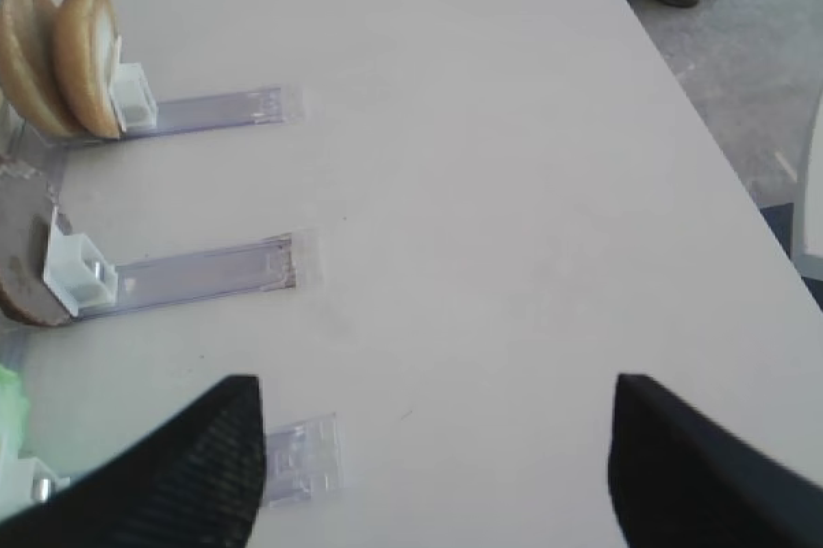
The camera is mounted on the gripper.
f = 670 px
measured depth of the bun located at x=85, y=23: 16.1 in
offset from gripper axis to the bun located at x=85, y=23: Left by 8.3 in, up by 2.4 in
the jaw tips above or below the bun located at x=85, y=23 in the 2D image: Below
